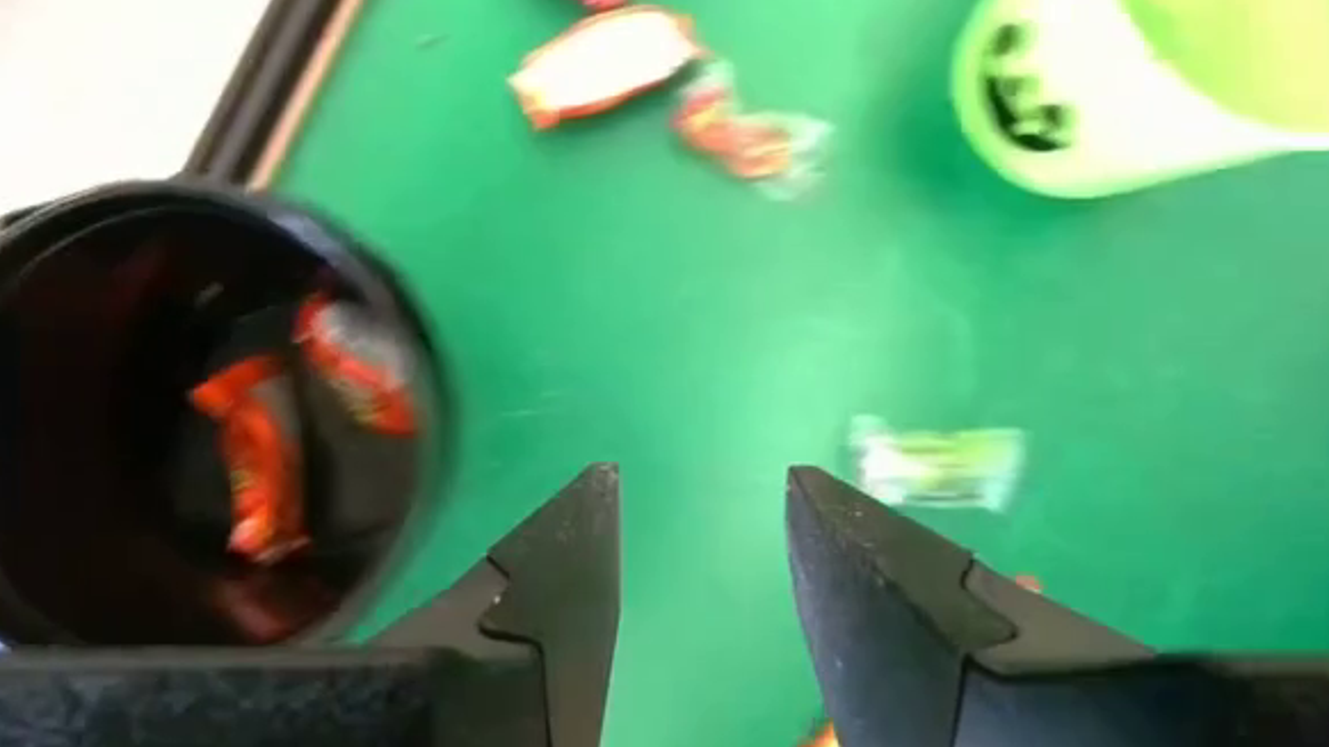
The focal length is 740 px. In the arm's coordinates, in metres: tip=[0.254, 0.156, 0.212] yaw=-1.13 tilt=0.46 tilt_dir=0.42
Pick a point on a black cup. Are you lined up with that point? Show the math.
Black cup: at (81, 318)
Spot straight below the gripper: (658, 468)
Gap right in the picture: about -0.198 m
Gap up in the picture: about 0.050 m
Picture right, in the arm's axes = (cos(yaw), sin(yaw)) = (cos(-1.13), sin(-1.13)) = (0.427, -0.904)
Picture up, in the arm's axes = (-sin(yaw), cos(yaw)) = (0.904, 0.427)
Move = gap right * picture right + gap up * picture up = -0.198 * (0.427, -0.904) + 0.050 * (0.904, 0.427) = (-0.039, 0.200) m
New position = tip + move = (0.254, 0.156) + (-0.039, 0.200) = (0.215, 0.356) m
Distance to move = sqrt((-0.039)^2 + 0.200^2) = 0.204 m
Lined up (within 0.02 m)? 0.204 >= 0.02, so no
